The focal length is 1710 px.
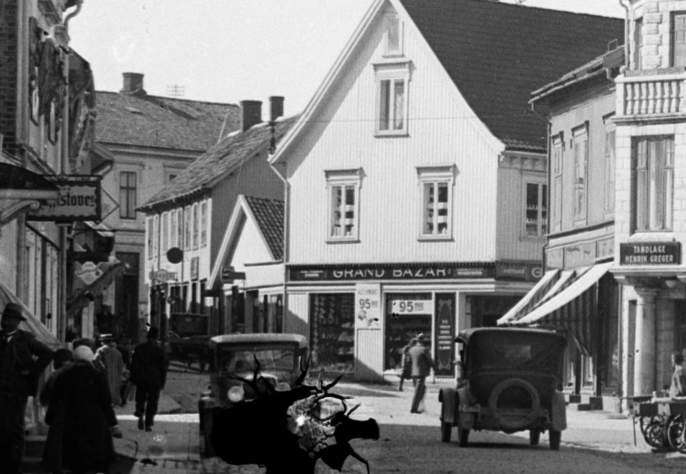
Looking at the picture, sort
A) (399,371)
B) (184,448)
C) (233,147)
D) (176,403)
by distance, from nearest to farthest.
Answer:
1. (184,448)
2. (176,403)
3. (399,371)
4. (233,147)

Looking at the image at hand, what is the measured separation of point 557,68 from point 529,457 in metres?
31.8

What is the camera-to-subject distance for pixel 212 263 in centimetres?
5256

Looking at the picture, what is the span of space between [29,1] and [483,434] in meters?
9.55

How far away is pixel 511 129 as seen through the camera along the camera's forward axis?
4988 centimetres

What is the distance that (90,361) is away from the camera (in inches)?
504

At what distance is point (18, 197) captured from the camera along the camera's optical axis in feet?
67.3

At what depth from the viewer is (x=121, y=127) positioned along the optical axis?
4672 cm

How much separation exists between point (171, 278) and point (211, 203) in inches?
302

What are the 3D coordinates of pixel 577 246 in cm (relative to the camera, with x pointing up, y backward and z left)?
(-22, -3897, -535)

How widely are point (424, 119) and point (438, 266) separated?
17.1ft

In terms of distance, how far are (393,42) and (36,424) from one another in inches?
1297

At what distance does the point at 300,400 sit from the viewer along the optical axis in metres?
3.37

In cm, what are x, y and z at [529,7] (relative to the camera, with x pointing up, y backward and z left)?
(737, -5494, -598)

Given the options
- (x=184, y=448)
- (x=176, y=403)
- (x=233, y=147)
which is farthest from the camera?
(x=233, y=147)

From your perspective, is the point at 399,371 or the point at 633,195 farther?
the point at 399,371

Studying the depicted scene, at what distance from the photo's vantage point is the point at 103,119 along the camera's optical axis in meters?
48.8

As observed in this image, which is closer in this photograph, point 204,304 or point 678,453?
point 678,453

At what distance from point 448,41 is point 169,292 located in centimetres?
1151

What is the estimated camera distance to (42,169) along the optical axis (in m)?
27.8

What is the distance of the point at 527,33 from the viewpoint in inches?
2109

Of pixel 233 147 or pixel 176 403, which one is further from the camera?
pixel 233 147

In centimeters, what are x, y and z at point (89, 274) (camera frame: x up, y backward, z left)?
(-81, -3722, 552)
